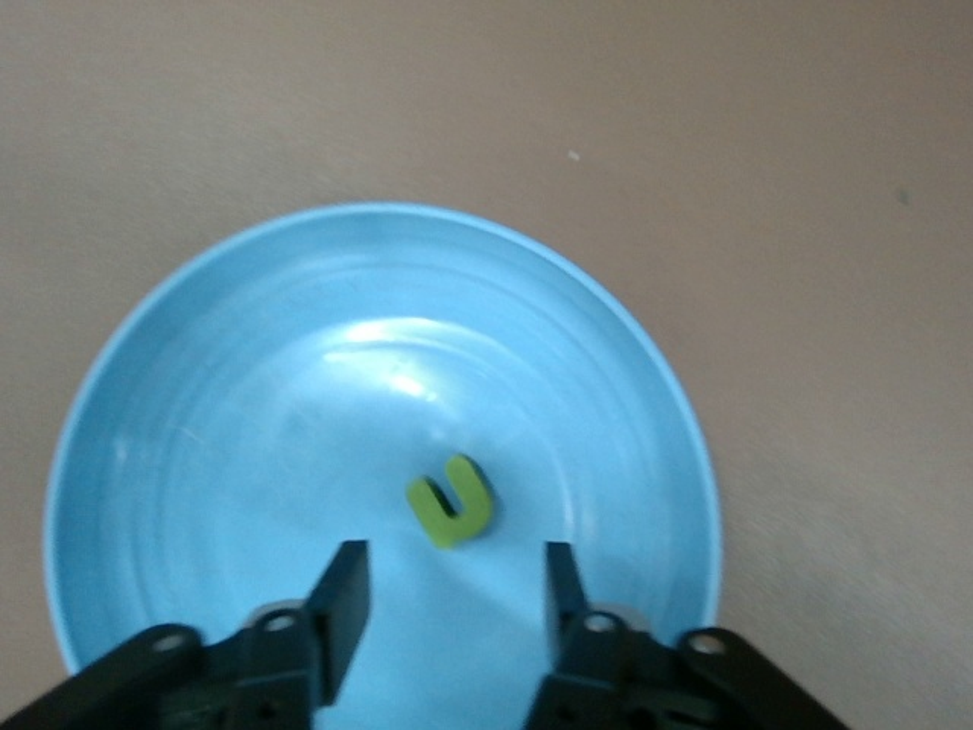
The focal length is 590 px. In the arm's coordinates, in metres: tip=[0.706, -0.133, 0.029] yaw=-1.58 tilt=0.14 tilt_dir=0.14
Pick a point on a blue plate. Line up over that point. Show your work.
Blue plate: pixel (350, 345)
Going straight down, the gripper lands at: (461, 565)
Gap right in the picture: about -0.036 m
Gap up in the picture: about 0.073 m
Picture right, in the arm's axes = (cos(yaw), sin(yaw)) = (cos(-1.58), sin(-1.58)) = (-0.009, -1.000)
Picture up, in the arm's axes = (-sin(yaw), cos(yaw)) = (1.000, -0.009)
Move = gap right * picture right + gap up * picture up = -0.036 * (-0.009, -1.000) + 0.073 * (1.000, -0.009) = (0.073, 0.035) m
New position = tip + move = (0.706, -0.133) + (0.073, 0.035) = (0.779, -0.098) m
Distance to move = sqrt(0.073^2 + 0.035^2) = 0.081 m
Lined up to begin with (within 0.02 m)? 0.081 >= 0.02, so no
